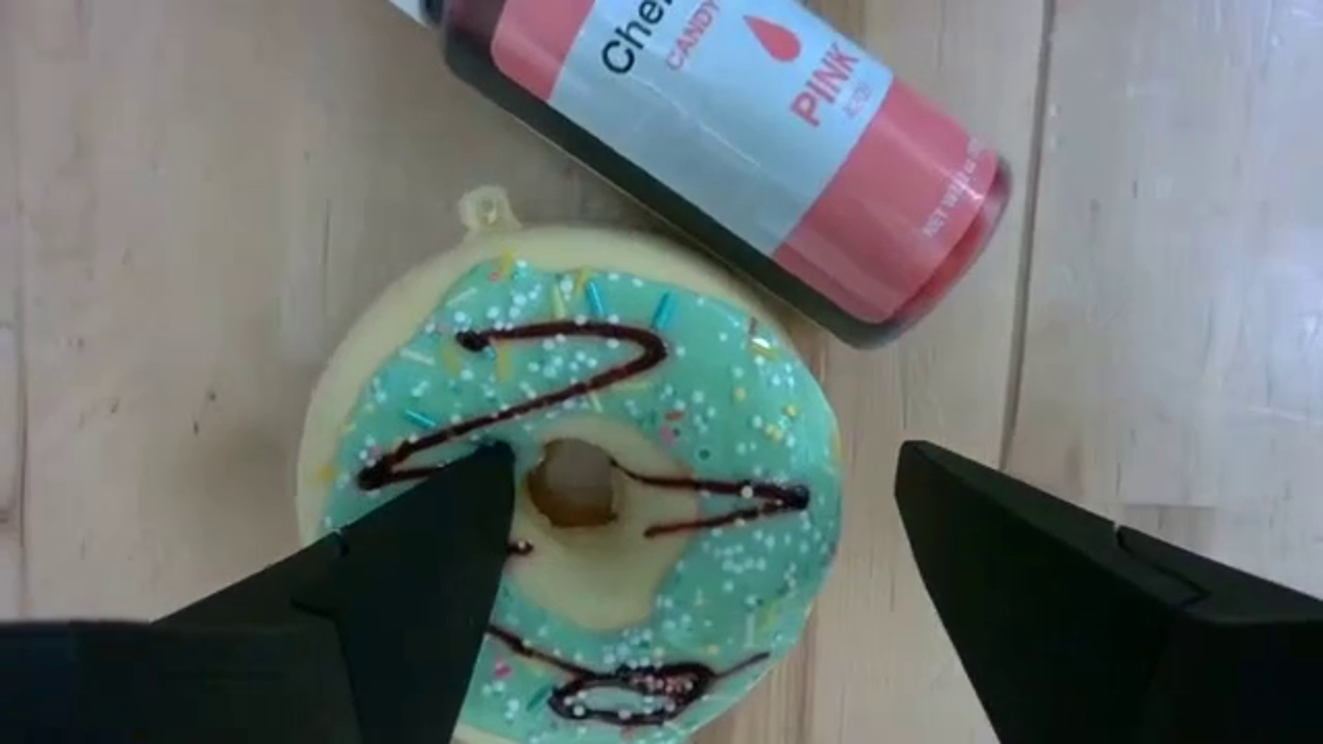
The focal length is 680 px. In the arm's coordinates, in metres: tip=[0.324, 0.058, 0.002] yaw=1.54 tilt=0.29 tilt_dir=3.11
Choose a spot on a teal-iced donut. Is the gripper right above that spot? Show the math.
Teal-iced donut: pixel (579, 486)
Going straight down, the gripper lands at: (724, 483)
Gap right in the image ≈ -0.022 m
Gap up in the image ≈ 0.001 m
Image right, in the arm's axes = (cos(yaw), sin(yaw)) = (cos(1.54), sin(1.54)) = (0.031, 1.000)
Image up, in the arm's axes = (-sin(yaw), cos(yaw)) = (-1.000, 0.031)
Move = gap right * image right + gap up * image up = -0.022 * (0.031, 1.000) + 0.001 * (-1.000, 0.031) = (-0.002, -0.022) m
Goal = tip + move = (0.324, 0.058) + (-0.002, -0.022) = (0.322, 0.036) m
Distance to move = sqrt((-0.002)^2 + (-0.022)^2) = 0.022 m
Lined up (within 0.02 m)? 0.022 >= 0.02, so no
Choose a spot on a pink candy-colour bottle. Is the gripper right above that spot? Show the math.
Pink candy-colour bottle: pixel (722, 143)
Going straight down, the gripper lands at: (724, 483)
Gap right in the image ≈ -0.002 m
Gap up in the image ≈ 0.048 m
Image right, in the arm's axes = (cos(yaw), sin(yaw)) = (cos(1.54), sin(1.54)) = (0.031, 1.000)
Image up, in the arm's axes = (-sin(yaw), cos(yaw)) = (-1.000, 0.031)
Move = gap right * image right + gap up * image up = -0.002 * (0.031, 1.000) + 0.048 * (-1.000, 0.031) = (-0.048, -0.001) m
Goal = tip + move = (0.324, 0.058) + (-0.048, -0.001) = (0.276, 0.057) m
Distance to move = sqrt((-0.048)^2 + (-0.001)^2) = 0.048 m
Lined up (within 0.02 m)? 0.048 >= 0.02, so no
